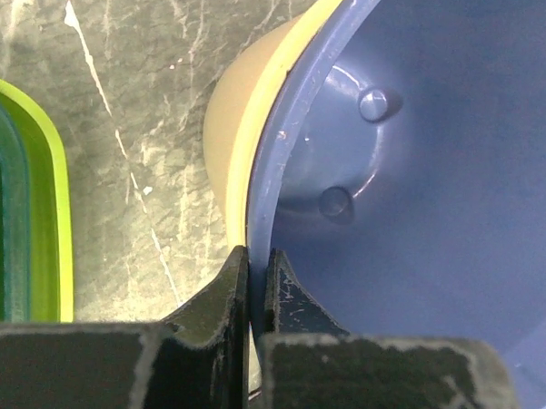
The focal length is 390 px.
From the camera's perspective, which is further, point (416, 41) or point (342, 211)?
point (342, 211)

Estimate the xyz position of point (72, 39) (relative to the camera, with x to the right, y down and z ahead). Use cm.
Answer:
(-17.6, -14.5, 34.8)

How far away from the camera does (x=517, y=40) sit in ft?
0.667

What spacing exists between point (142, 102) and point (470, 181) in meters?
0.293

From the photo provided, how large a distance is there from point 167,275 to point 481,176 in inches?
11.69

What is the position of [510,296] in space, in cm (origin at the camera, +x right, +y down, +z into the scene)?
(14.4, 5.6, 23.3)

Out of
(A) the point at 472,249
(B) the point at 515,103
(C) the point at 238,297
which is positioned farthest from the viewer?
(A) the point at 472,249

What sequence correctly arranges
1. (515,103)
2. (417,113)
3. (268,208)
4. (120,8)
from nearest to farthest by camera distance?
(268,208) → (515,103) → (417,113) → (120,8)

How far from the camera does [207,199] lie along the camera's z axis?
40.8cm

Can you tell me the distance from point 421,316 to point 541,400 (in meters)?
0.071

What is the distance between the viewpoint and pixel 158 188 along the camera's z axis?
38.7cm

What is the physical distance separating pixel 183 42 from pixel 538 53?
0.302m

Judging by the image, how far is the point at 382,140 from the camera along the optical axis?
29.6 centimetres

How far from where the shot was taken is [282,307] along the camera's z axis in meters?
0.087

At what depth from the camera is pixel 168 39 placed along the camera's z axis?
1.248 ft

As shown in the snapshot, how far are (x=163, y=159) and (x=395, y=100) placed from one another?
0.739ft

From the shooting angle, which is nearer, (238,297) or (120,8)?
(238,297)

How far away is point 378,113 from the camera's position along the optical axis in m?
0.287

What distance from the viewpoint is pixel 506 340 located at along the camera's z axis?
223 mm

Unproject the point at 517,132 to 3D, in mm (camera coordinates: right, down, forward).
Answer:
(146, -43, 230)

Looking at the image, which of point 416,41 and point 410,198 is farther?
point 410,198

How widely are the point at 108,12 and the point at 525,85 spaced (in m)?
0.341

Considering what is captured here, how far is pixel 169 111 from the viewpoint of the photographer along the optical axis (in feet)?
1.266
